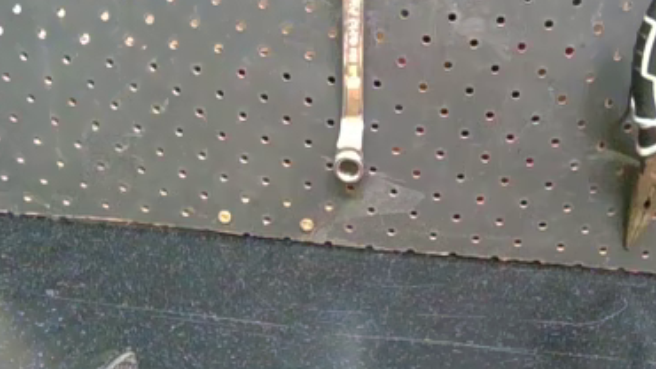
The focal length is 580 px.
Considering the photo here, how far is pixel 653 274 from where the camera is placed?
33.2 centimetres

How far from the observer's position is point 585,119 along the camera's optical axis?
0.305 m

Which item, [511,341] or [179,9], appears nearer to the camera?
[511,341]

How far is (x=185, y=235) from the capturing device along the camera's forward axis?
1.251ft

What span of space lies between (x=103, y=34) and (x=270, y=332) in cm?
19.3

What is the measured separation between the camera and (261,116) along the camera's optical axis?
345 millimetres

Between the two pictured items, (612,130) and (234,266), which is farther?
(234,266)

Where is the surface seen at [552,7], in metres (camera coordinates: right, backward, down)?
(0.119, -0.288, -0.093)

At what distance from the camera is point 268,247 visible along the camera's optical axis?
1.208ft

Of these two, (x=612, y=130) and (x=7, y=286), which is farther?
(x=7, y=286)

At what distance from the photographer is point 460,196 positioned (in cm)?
33.8

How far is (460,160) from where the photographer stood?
1.082 feet

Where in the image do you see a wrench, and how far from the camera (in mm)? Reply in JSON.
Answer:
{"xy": [351, 18], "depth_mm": 305}

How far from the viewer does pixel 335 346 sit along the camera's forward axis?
11.72 inches

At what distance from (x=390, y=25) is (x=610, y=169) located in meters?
0.150

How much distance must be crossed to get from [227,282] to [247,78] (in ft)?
0.386

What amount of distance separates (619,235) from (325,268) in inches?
7.04

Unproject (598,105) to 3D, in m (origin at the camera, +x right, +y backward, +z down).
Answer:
(0.151, -0.301, -0.044)
